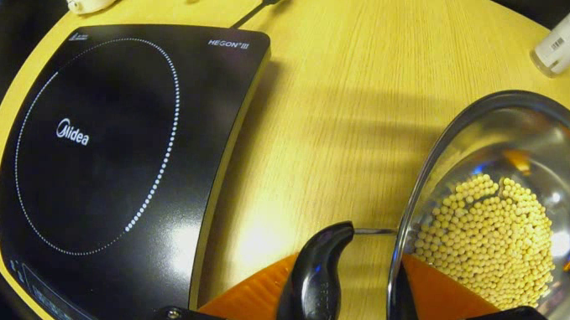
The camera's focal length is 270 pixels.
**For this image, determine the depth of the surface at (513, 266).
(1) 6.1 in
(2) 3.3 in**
1

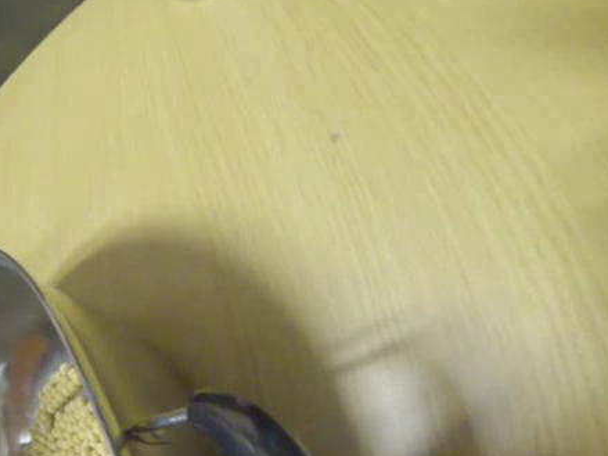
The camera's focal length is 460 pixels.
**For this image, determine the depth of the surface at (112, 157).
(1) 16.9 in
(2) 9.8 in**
2

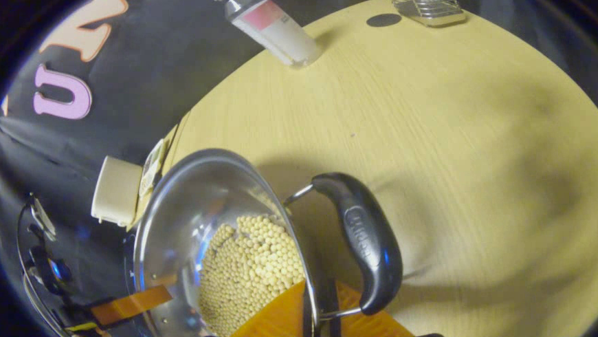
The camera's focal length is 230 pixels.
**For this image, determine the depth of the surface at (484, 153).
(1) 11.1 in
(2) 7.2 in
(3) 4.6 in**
3

